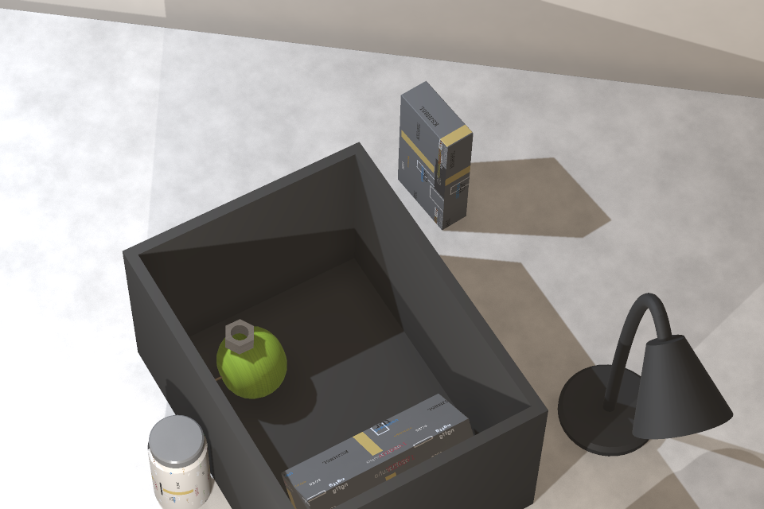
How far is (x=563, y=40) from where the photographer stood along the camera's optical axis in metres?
2.817

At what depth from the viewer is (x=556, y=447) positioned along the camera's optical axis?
254.3cm

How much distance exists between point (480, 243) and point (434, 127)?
0.628 ft

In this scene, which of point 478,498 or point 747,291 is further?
point 747,291

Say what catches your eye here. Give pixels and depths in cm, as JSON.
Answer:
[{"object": "box", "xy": [376, 454], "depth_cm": 243.1}]

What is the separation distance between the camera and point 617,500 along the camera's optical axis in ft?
8.227

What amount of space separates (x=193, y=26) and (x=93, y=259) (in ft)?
1.290

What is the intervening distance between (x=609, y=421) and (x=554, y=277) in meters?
0.214

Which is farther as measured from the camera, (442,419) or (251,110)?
(251,110)

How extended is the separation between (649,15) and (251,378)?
69.7 centimetres

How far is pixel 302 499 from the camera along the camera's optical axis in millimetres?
2405

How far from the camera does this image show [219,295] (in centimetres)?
257.6

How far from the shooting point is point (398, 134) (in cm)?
278.2

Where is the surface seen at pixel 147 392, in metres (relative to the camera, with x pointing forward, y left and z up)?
(2.575, 0.274, -0.161)

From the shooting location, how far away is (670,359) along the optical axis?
224.9 cm

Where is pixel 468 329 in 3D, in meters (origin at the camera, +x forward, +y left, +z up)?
(2.401, -0.094, -0.082)

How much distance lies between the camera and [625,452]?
2.531m
